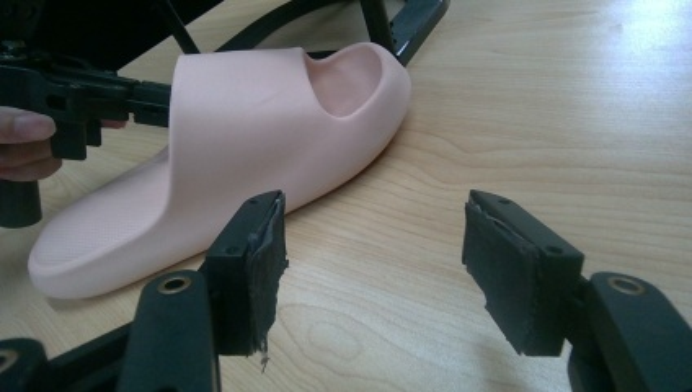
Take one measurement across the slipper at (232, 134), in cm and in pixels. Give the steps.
Actual size ≈ 23.3 cm
Edges: (57, 214), (396, 61)
Apparent size = √((396 - 57)² + (214 - 61)²) = 372 px
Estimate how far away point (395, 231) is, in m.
0.174
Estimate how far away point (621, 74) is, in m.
0.200
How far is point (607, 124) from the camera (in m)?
0.178
